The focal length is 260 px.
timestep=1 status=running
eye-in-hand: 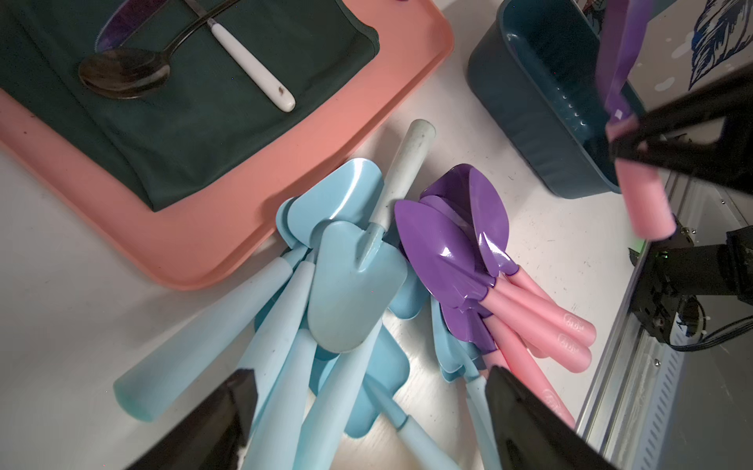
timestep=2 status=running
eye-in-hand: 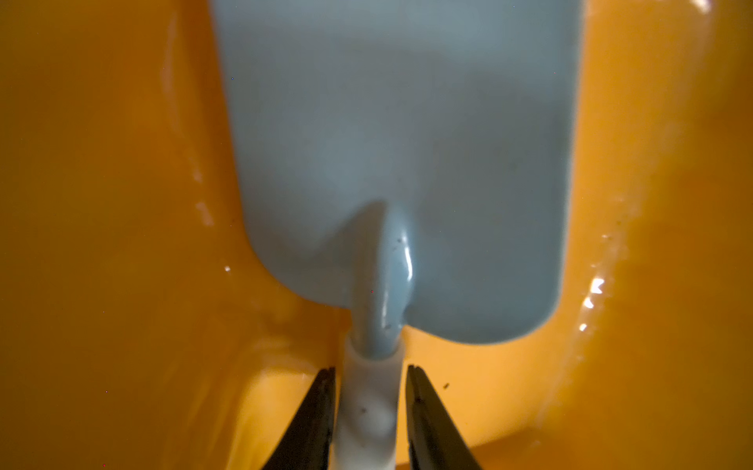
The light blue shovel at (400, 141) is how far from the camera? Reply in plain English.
Looks like 63mm.

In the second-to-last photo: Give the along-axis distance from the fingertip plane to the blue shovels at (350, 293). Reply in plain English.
About 94mm along the axis.

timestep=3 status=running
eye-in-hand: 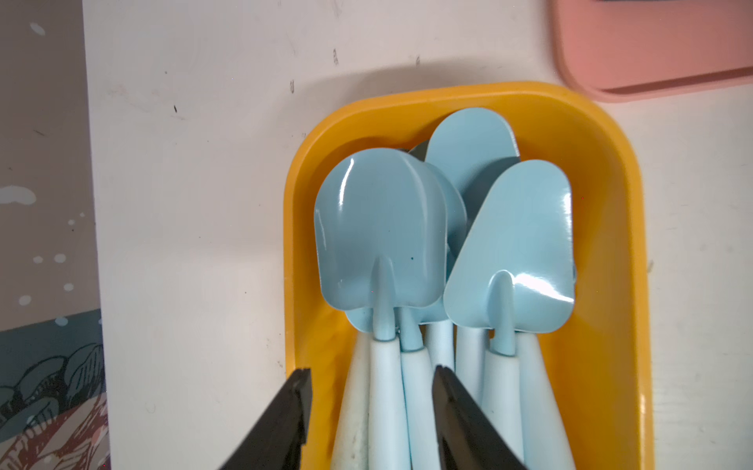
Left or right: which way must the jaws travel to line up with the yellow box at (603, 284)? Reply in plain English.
The yellow box at (603, 284)? right.

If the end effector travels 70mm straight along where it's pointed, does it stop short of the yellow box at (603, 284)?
nope

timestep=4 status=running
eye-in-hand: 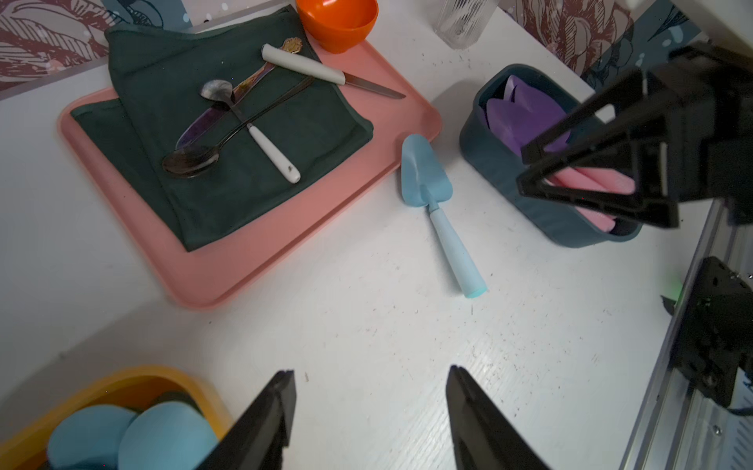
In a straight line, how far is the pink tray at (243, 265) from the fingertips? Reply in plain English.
roughly 215mm

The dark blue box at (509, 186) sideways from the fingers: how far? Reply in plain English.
Just about 181mm to the right.

